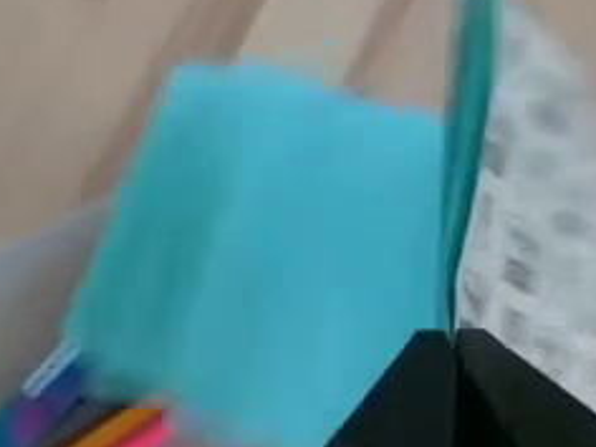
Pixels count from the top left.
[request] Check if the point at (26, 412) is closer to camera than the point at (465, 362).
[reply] no
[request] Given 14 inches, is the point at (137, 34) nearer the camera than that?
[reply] yes
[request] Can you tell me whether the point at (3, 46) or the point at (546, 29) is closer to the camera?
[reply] point at (3, 46)
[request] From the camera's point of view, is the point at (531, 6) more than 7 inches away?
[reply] yes
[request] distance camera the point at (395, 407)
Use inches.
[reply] 3.1
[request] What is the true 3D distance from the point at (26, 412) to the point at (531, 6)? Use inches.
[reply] 9.0
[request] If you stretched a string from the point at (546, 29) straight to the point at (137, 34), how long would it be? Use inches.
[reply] 6.1
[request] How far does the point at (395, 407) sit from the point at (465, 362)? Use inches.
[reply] 0.7
